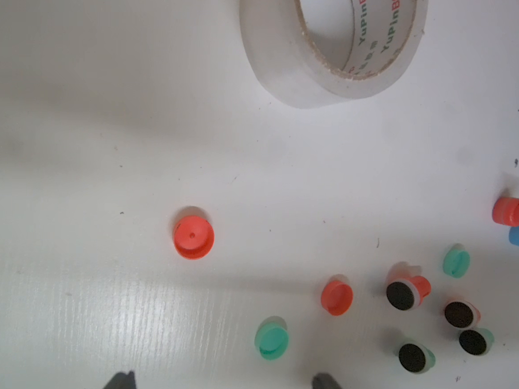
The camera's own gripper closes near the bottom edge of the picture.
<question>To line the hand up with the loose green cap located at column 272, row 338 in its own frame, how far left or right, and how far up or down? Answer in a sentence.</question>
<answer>The sideways and vertical offset from the gripper's axis to the loose green cap located at column 272, row 338 is 3.7 centimeters to the right and 9.3 centimeters down.</answer>
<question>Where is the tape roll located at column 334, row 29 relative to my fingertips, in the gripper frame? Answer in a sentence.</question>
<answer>In the end effector's own frame, reaching the tape roll located at column 334, row 29 takes a move of 7.5 centimeters to the right, 10.6 centimeters up and 17.2 centimeters forward.</answer>
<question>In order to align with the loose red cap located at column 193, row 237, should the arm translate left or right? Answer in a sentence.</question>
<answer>To line up with the loose red cap located at column 193, row 237, the gripper must shift left.</answer>
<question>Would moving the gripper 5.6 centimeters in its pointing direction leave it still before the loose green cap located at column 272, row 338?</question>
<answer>Yes</answer>
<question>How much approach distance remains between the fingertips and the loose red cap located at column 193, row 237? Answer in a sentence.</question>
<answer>For the fingertips to be even with the loose red cap located at column 193, row 237, the arm must advance 10.5 centimeters.</answer>
